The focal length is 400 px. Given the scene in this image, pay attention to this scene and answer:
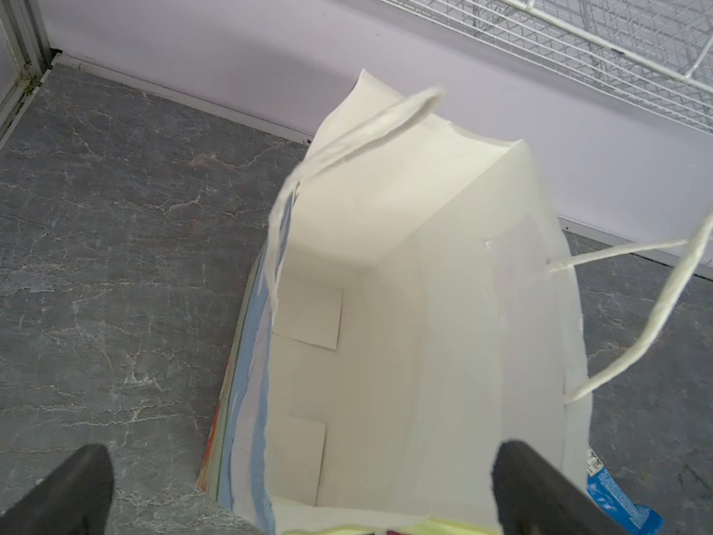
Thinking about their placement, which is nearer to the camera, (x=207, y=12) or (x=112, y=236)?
(x=112, y=236)

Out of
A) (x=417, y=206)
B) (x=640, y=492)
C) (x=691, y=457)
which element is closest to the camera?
(x=417, y=206)

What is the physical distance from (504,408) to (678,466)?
0.47 meters

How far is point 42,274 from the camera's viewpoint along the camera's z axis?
0.34 metres

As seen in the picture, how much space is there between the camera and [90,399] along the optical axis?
12.96 inches

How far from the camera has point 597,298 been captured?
0.63m

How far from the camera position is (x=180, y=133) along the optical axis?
18.05 inches

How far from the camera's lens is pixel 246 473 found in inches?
5.74

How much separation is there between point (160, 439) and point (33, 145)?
0.32 meters

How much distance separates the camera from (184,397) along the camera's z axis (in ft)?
1.19

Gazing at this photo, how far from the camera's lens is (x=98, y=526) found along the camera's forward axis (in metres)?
0.09

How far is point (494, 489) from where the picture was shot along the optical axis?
94 mm

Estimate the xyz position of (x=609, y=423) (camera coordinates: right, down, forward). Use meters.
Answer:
(0.295, 0.172, 0.552)

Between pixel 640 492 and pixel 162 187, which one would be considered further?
pixel 640 492

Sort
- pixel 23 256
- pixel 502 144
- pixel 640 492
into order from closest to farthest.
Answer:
pixel 502 144, pixel 23 256, pixel 640 492

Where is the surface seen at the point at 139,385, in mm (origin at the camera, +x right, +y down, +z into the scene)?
(-200, 101, 350)

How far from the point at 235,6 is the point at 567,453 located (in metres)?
0.47

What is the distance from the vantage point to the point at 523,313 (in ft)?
0.82

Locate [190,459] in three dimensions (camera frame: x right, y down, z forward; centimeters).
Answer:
(-14.8, 15.8, 34.8)

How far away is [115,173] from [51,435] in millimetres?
251

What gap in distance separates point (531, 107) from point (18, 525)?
1.873 feet

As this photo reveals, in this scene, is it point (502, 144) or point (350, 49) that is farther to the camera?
point (350, 49)

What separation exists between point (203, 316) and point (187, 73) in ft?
1.01
